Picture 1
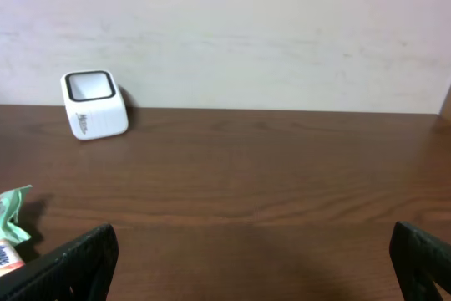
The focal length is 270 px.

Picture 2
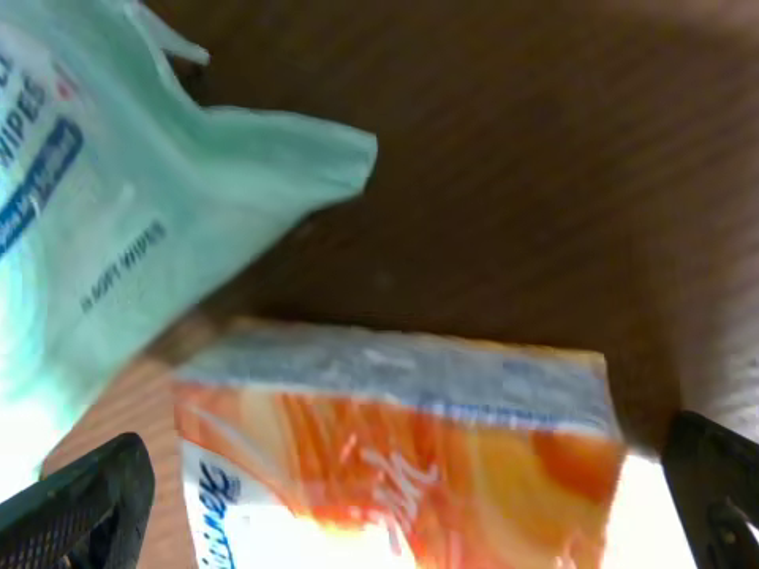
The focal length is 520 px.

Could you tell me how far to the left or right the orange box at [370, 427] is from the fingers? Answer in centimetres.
left 0.4 centimetres
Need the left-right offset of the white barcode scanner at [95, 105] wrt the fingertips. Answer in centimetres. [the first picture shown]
left 25.8 centimetres
